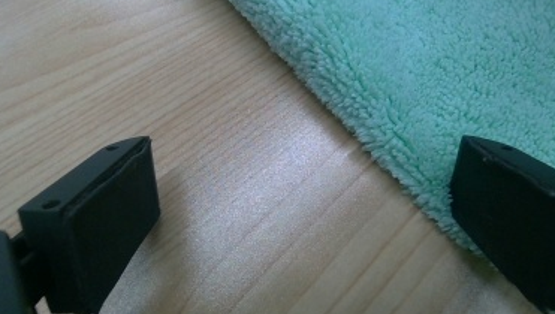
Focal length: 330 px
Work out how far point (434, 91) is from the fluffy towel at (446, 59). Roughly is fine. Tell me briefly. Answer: Estimated: 15 millimeters.
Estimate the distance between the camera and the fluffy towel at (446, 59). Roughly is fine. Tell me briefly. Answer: About 106 millimeters from the camera.
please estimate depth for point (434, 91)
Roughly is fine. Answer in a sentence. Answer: I'd say 100 millimeters.
